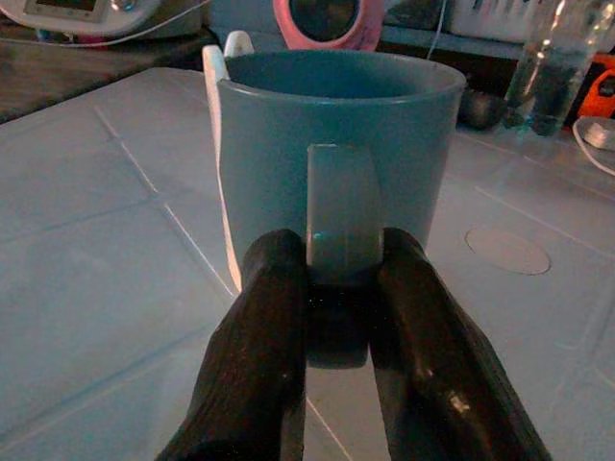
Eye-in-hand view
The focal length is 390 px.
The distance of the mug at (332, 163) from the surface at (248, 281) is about 0.031 meters.
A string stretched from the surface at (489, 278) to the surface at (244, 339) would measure 0.165 meters.
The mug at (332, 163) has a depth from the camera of 0.084 meters.
